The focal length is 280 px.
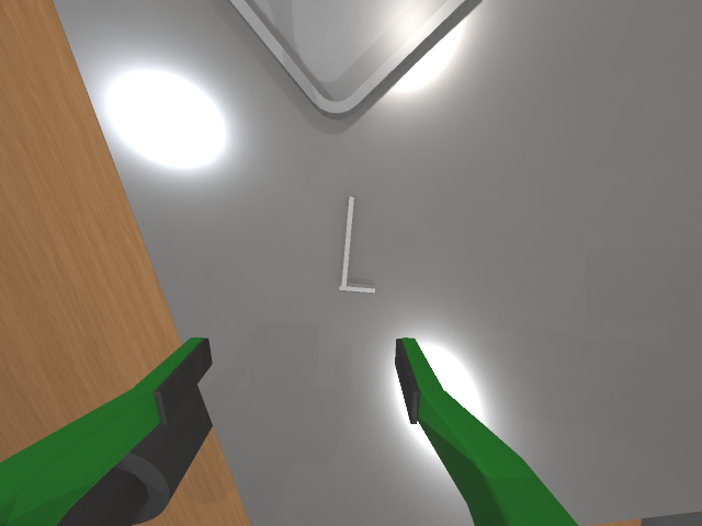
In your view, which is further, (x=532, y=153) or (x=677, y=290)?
(x=677, y=290)

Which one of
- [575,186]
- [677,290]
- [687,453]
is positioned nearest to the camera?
[575,186]

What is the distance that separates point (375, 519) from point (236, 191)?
34.5cm

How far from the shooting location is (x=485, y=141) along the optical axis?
0.625 feet

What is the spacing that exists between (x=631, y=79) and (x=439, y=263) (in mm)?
169

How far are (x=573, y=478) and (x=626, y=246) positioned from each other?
23.2cm

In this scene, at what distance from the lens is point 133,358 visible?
111.3 centimetres

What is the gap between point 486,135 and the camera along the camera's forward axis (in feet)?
0.621

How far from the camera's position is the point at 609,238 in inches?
8.21

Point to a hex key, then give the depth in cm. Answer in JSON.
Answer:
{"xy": [348, 250], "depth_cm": 20.4}

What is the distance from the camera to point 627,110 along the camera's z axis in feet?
0.609

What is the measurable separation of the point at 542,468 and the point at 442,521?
11.5cm

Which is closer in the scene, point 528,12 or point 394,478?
point 528,12

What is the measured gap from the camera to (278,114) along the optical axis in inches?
7.31

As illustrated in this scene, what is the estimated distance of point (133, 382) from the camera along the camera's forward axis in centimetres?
114.3

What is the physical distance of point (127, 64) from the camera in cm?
17.8

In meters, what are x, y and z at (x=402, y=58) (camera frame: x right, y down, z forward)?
(0.030, -0.120, 0.162)

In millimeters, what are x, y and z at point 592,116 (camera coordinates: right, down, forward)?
(163, -98, 186)
